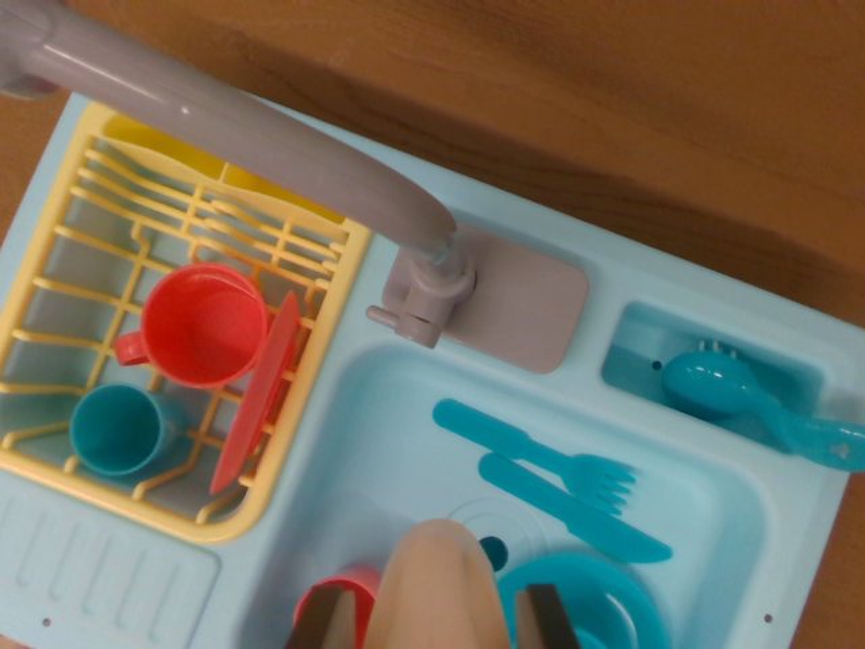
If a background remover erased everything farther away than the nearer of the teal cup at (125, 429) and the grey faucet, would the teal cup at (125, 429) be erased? yes
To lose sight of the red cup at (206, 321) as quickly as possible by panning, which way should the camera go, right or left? right
